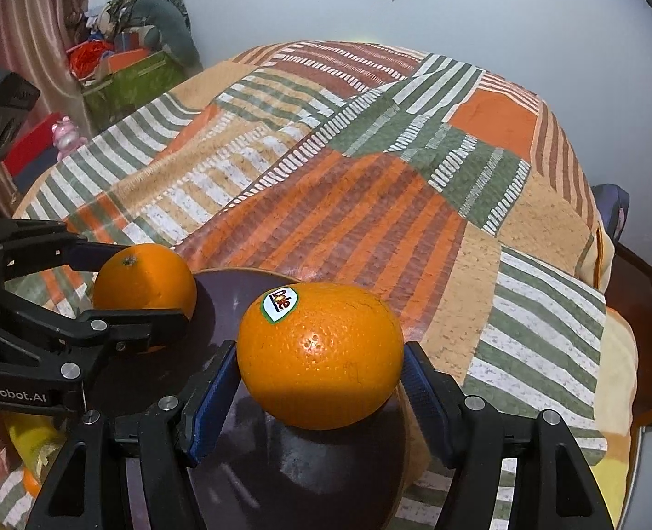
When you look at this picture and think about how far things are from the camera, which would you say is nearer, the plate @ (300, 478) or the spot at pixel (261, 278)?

The plate @ (300, 478).

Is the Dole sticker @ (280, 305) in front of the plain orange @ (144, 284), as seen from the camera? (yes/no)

Yes.

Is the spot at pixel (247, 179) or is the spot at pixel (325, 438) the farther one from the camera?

The spot at pixel (247, 179).

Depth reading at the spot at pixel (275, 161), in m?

0.250m.

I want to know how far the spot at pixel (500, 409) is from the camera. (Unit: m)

0.124m.

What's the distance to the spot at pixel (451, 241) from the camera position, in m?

0.202m.

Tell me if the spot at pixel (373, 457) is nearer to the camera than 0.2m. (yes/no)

Yes.

